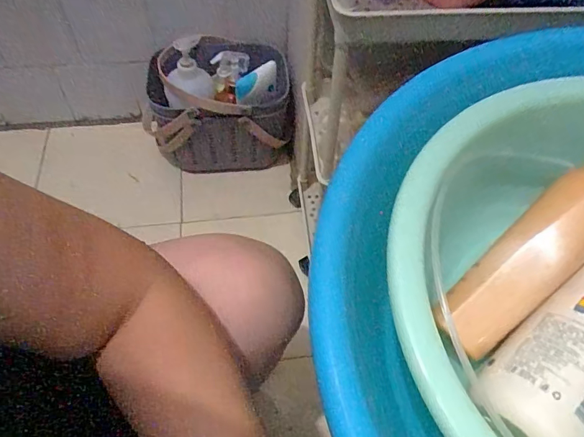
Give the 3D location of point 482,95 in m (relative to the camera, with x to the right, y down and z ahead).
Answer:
(0.156, -0.101, 0.355)

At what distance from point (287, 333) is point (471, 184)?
0.680ft

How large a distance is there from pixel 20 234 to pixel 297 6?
2.168 ft

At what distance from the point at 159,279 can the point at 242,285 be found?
0.07 m

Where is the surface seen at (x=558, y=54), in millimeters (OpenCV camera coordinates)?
(223, -137, 363)

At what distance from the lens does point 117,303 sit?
296 mm

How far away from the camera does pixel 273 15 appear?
825mm

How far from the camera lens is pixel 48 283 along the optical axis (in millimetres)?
274

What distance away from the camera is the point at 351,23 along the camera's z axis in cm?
40.0

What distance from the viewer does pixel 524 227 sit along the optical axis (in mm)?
347

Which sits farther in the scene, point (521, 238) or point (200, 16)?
point (200, 16)

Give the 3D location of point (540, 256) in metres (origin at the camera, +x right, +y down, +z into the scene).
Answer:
(0.186, 0.029, 0.325)

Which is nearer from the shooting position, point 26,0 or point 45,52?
point 26,0

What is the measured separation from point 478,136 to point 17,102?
995 mm

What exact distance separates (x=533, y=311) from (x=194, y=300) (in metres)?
0.26

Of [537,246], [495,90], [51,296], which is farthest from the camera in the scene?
[495,90]

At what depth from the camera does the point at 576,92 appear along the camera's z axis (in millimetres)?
358

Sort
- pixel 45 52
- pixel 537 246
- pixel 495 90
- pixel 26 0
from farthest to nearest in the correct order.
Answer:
pixel 45 52 > pixel 26 0 > pixel 495 90 > pixel 537 246

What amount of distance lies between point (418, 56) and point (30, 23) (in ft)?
2.35

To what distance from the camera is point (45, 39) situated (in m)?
0.81

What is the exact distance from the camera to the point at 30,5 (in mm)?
754

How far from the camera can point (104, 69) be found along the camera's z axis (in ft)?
2.74
